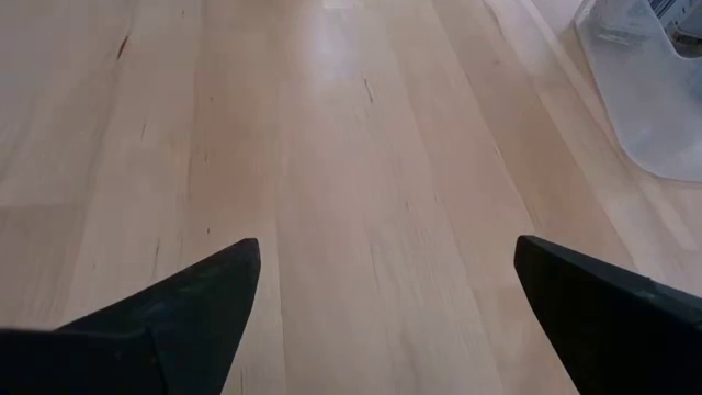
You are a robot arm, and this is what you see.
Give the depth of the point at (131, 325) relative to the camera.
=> Estimated at 2.3 inches.
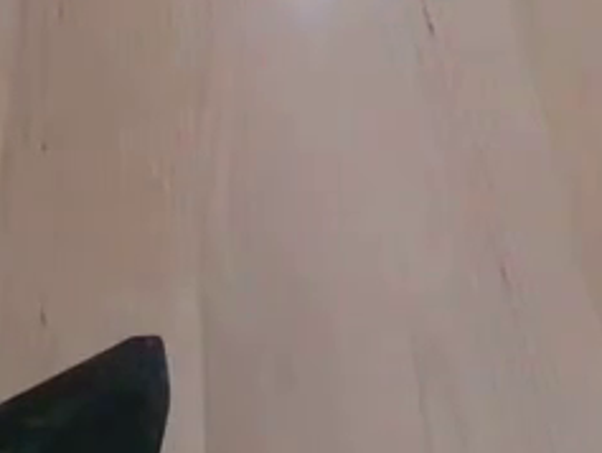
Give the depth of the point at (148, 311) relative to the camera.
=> Estimated at 7.4 inches.
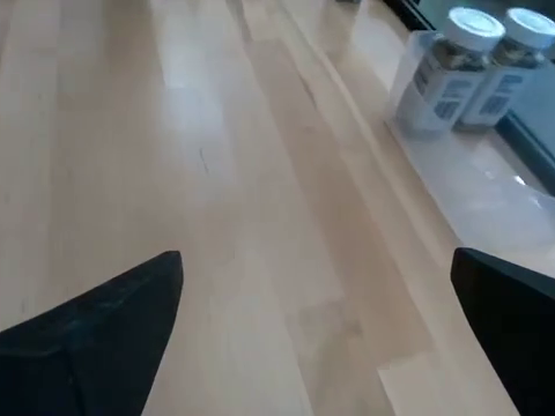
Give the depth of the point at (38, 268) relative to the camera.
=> Estimated at 9.3 inches.
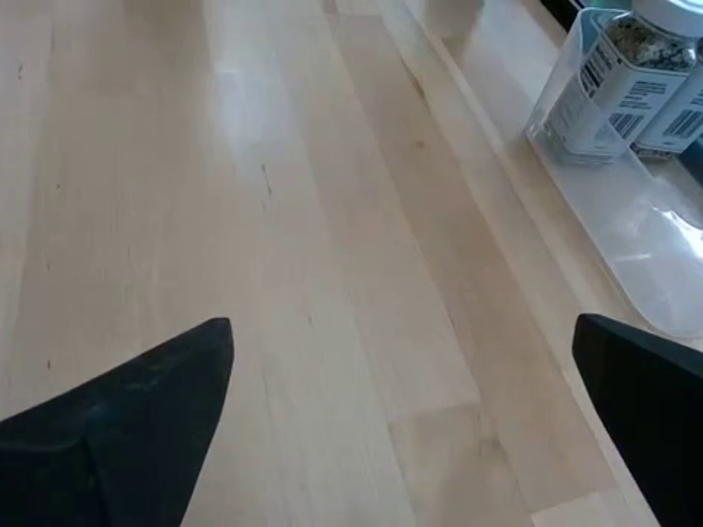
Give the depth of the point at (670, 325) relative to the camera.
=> Estimated at 10.3 inches.
